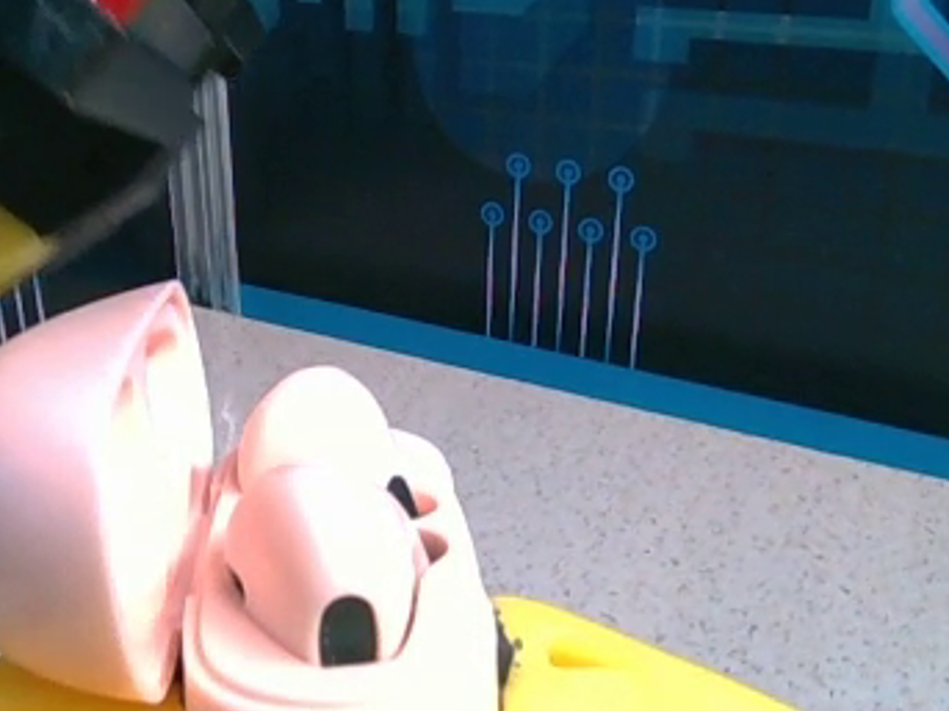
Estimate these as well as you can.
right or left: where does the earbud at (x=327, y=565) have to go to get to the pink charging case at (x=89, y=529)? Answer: left
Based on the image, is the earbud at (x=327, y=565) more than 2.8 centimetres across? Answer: no
